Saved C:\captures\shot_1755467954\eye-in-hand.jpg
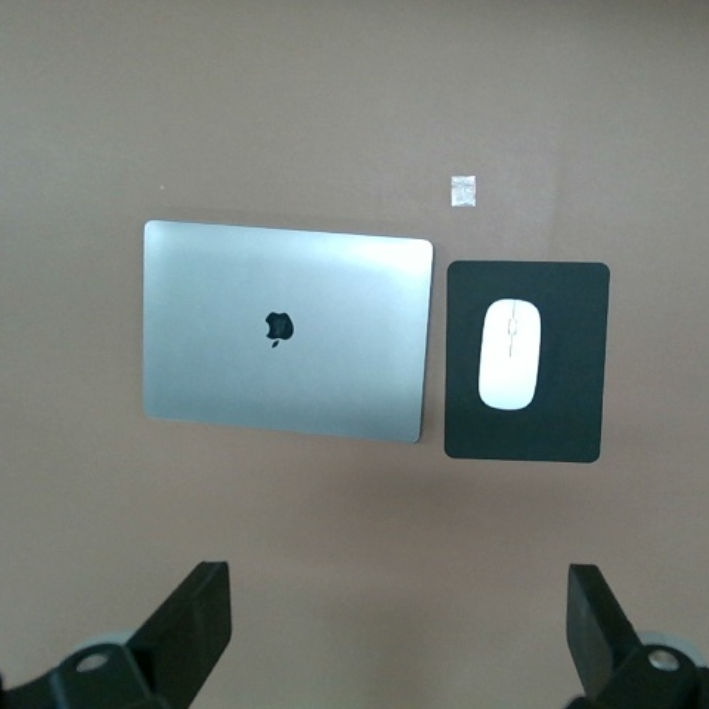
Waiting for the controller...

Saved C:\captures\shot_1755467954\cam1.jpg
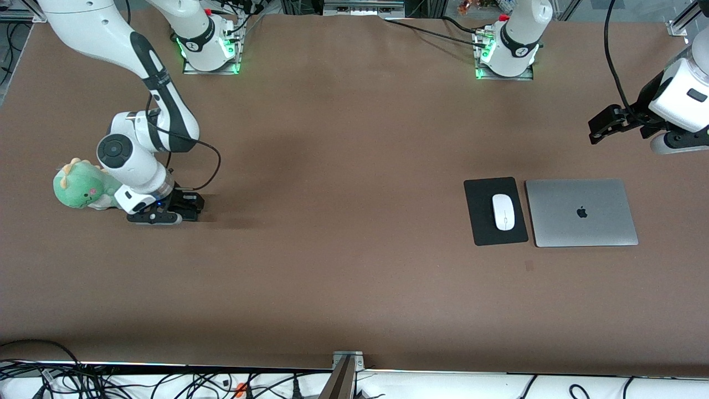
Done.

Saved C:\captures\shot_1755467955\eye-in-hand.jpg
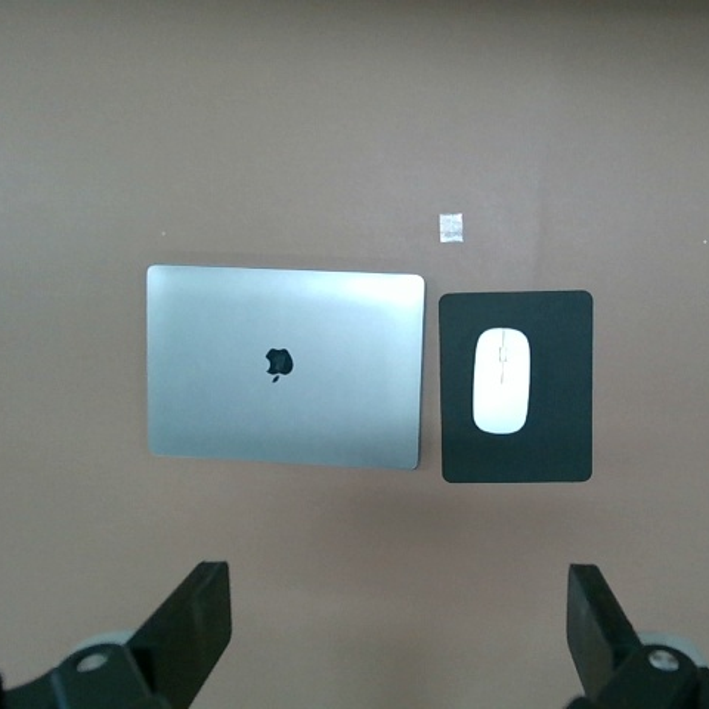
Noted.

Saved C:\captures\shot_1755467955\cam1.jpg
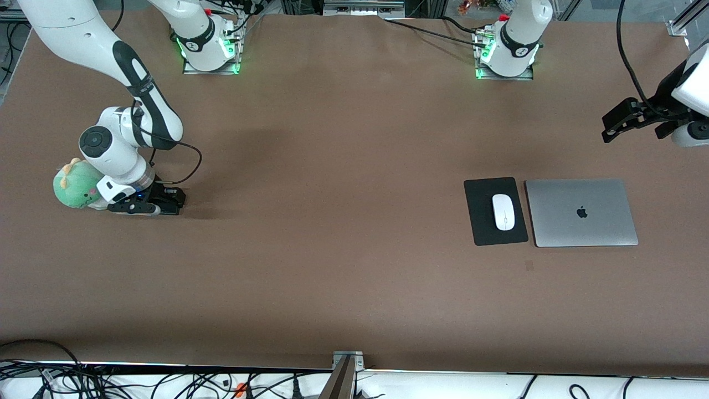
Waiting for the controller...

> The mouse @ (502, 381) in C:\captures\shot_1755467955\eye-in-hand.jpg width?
roughly 6.0 cm
